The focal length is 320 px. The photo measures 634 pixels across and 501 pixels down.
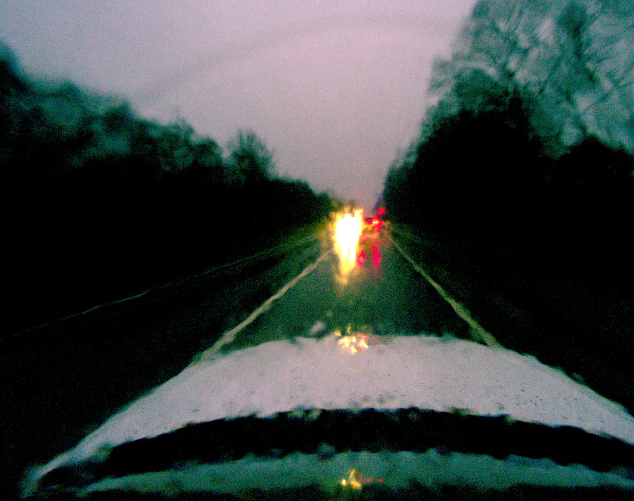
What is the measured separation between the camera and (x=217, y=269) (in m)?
11.1

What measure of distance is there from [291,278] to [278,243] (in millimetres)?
13649

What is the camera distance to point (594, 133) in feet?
62.8

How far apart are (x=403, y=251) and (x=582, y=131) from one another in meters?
22.6

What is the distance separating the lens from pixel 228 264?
492 inches

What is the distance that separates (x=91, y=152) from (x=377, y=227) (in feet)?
59.9

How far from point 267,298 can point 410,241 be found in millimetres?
13063

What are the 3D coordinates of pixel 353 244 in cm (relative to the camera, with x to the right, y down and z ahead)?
(260, -43, 2150)

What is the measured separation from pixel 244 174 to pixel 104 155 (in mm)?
15521

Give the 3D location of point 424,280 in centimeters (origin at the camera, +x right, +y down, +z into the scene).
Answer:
(260, 71, 743)

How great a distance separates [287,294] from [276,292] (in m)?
0.31

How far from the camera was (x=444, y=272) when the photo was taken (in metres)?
8.57

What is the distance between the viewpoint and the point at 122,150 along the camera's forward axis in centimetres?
2001

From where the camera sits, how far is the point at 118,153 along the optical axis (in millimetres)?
19556

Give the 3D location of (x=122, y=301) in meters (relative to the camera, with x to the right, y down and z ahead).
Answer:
(-3.88, 0.99, 7.28)

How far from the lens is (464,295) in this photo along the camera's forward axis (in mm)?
6265

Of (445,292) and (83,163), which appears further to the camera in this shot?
(83,163)

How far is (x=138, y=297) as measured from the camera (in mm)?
7902

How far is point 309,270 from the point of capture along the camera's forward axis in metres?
9.79

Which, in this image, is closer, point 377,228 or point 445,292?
point 445,292
